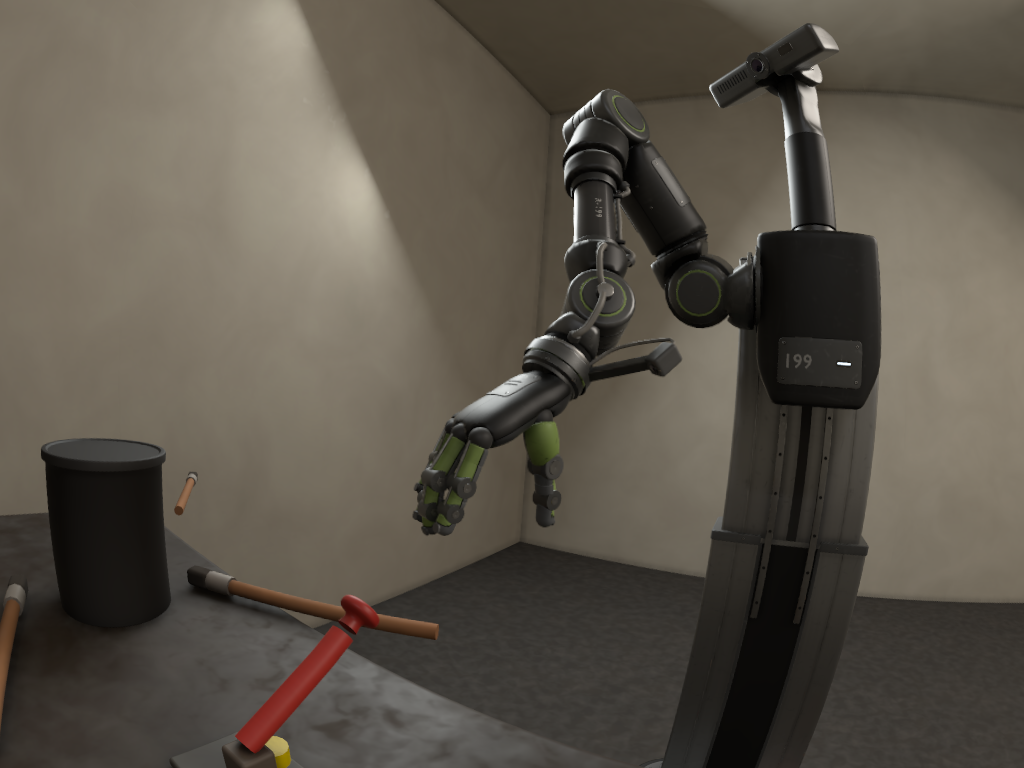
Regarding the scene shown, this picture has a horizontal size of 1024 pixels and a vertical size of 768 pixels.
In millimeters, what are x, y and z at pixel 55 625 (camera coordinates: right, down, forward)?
(-416, 220, 282)

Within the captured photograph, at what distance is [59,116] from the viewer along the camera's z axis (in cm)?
80.6

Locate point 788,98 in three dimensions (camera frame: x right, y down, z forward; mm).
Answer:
(396, -408, 560)

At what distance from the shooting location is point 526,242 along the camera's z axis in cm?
306.5

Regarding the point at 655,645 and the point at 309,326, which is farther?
the point at 655,645

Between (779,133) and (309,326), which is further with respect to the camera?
(779,133)

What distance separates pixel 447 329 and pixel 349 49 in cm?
139.0

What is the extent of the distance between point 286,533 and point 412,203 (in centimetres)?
148.8

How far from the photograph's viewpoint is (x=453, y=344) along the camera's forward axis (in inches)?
97.65

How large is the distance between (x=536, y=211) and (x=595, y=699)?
9.149ft

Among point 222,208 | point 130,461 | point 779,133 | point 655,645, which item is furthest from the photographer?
point 779,133

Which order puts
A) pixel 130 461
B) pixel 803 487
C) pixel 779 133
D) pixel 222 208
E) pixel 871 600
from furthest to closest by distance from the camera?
pixel 779 133 > pixel 871 600 > pixel 222 208 > pixel 803 487 > pixel 130 461

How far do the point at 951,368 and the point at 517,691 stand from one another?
266.4 cm

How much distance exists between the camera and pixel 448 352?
2449mm

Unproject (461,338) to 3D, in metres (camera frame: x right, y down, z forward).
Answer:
(-0.257, -0.232, 2.536)

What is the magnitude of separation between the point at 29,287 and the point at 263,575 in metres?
1.218

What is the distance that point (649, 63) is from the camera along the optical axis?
2.478 m

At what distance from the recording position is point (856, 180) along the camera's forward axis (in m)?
2.252

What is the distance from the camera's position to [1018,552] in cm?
166.4

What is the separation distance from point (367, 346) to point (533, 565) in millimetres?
1622

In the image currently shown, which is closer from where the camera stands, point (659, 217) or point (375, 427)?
point (659, 217)

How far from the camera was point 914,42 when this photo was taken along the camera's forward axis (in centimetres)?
159.1

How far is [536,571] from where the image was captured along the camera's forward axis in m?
2.689
